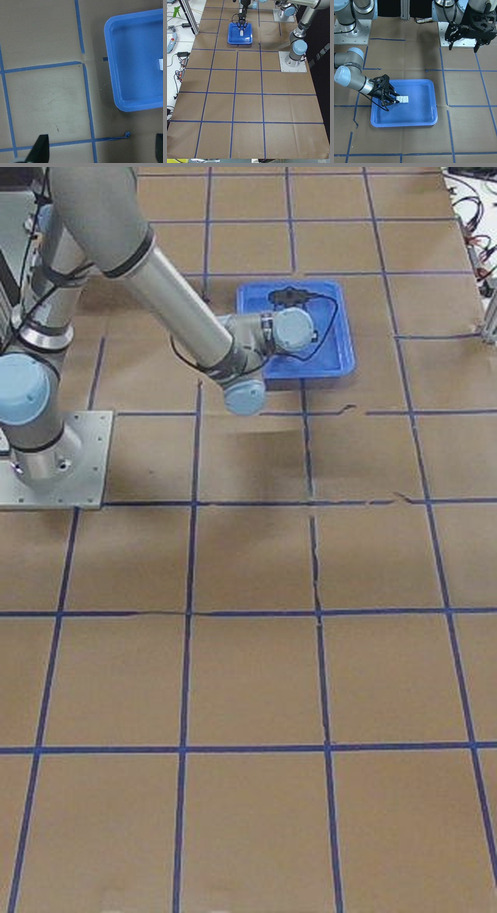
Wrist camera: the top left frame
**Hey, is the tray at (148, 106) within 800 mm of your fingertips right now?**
yep

